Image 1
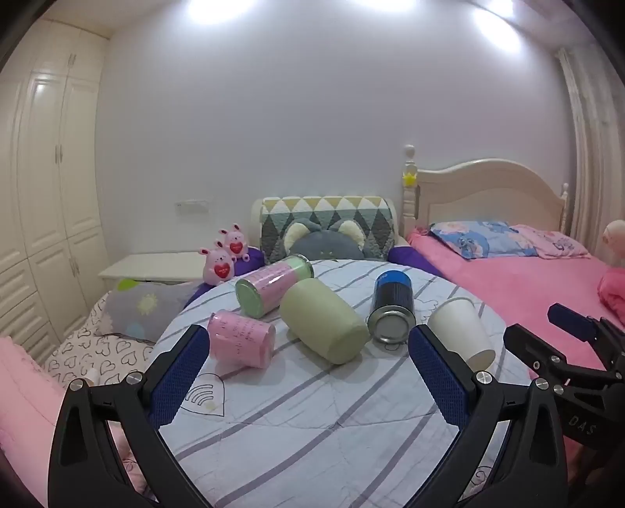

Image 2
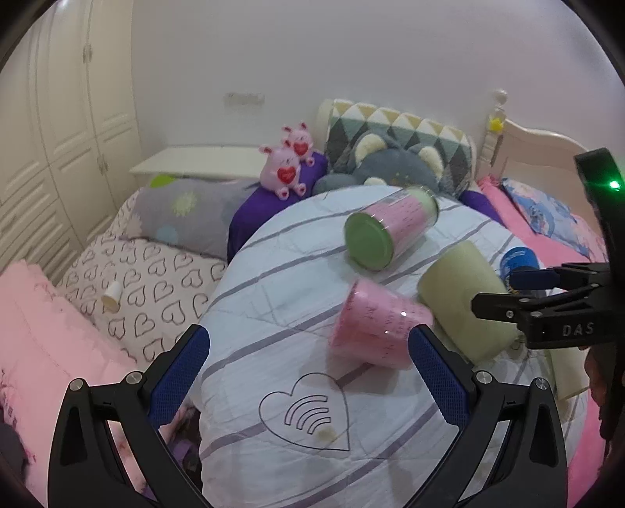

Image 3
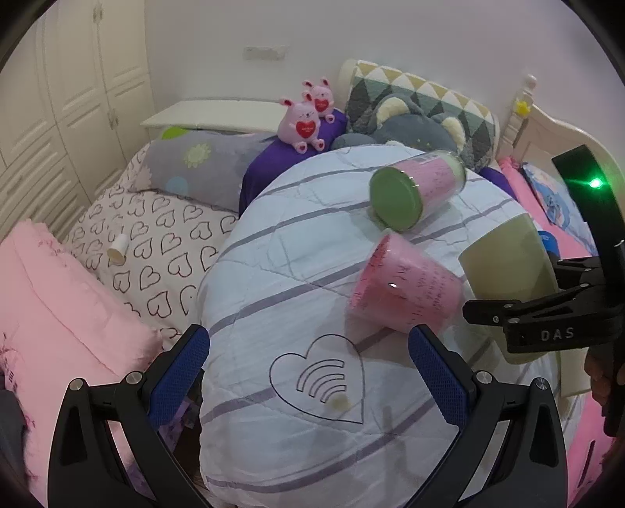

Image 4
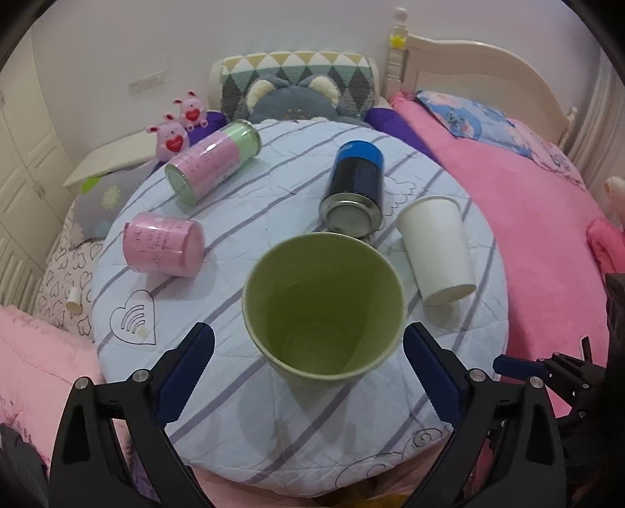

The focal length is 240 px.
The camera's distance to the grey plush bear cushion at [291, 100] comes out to 77 cm.
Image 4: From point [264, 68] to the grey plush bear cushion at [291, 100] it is 24 cm.
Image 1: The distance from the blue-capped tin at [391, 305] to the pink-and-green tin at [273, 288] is 18 cm.
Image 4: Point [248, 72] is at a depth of 78 cm.
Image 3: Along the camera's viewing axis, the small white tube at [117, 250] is 64 cm out.
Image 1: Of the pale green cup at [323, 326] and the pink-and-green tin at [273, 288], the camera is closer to the pale green cup.
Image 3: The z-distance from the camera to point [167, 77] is 108 cm.
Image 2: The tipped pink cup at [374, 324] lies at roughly 15 cm from the camera.
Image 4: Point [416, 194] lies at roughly 31 cm from the camera.
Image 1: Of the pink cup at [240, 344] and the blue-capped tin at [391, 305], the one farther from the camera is the blue-capped tin.
